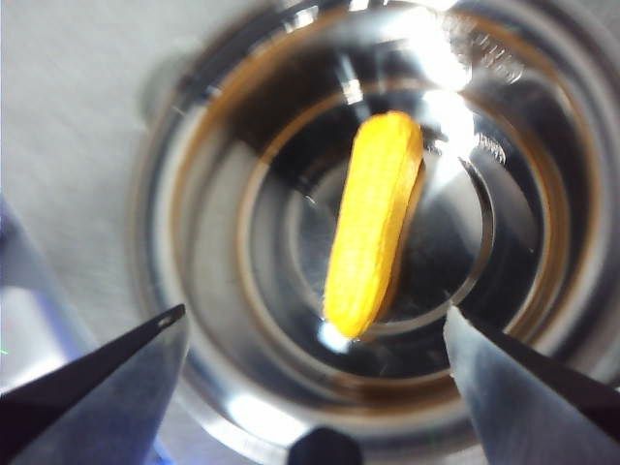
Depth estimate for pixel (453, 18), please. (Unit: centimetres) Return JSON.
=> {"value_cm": 21.5}
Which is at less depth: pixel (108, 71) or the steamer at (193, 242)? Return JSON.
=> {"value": "steamer at (193, 242)"}
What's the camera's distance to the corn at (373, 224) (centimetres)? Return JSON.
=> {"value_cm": 23.8}
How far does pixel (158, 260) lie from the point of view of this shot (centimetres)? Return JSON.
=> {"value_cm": 22.2}
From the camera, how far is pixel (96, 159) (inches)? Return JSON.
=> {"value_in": 16.6}
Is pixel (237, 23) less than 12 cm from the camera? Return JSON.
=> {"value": false}
